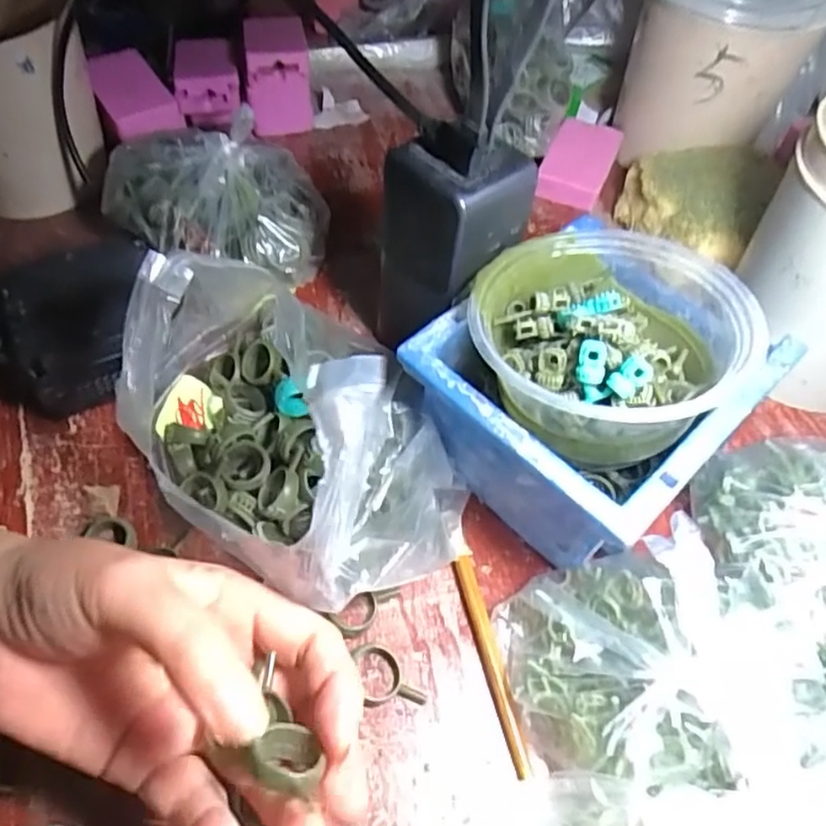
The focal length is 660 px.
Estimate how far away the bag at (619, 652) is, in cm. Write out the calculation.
Edge pixels: (675, 515), (674, 783)
Physical size ≈ 10.6 cm
Size in the image = √((675 - 674)² + (783 - 515)²) = 268 px
Depth = focal length × physical size / size in the image = 660 × 10.6 / 268 = 26.1 cm
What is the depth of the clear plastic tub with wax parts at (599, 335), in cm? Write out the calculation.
Edge pixels: (467, 331), (768, 331)
Physical size ≈ 13.4 cm
Size in the image = 768 - 467 = 301 px
Depth = focal length × physical size / size in the image = 660 × 13.4 / 301 = 29.4 cm
